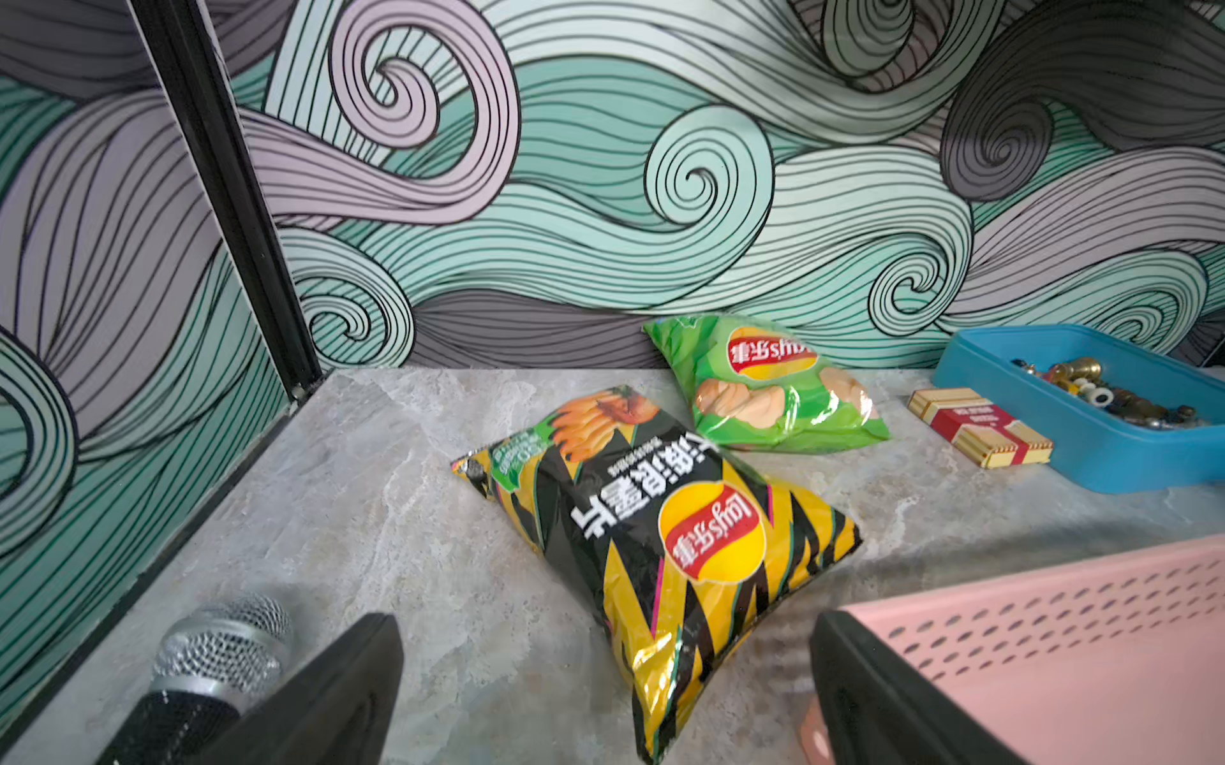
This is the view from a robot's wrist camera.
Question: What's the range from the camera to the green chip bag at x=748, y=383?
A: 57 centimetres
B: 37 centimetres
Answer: B: 37 centimetres

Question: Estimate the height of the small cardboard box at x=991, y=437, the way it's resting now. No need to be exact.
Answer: 2 centimetres

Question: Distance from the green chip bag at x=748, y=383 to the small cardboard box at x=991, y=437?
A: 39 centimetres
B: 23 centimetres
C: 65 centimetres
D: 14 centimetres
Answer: B: 23 centimetres

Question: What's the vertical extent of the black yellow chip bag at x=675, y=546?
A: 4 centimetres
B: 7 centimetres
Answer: B: 7 centimetres

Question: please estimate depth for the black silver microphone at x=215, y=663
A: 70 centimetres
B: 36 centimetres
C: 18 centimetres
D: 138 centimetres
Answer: C: 18 centimetres

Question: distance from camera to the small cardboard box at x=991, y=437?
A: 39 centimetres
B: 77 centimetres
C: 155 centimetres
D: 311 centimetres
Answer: A: 39 centimetres

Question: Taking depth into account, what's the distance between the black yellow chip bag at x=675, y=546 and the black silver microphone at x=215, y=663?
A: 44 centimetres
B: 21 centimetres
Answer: B: 21 centimetres

